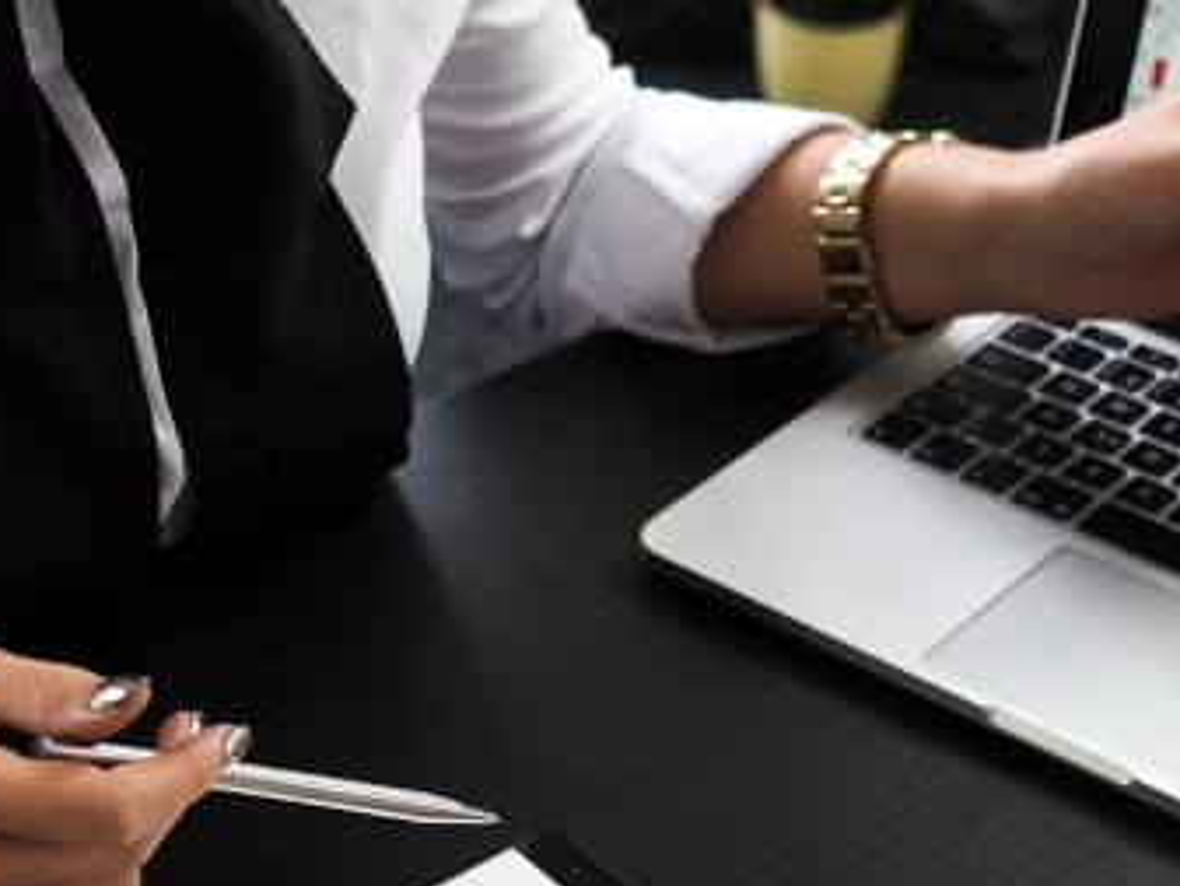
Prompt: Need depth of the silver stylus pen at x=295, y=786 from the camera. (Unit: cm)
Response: 101.8 cm

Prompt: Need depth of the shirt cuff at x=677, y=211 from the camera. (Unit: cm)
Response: 125.7 cm

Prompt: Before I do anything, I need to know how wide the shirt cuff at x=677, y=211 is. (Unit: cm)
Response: 8.3 cm

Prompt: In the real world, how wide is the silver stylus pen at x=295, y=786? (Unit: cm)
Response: 0.7 cm

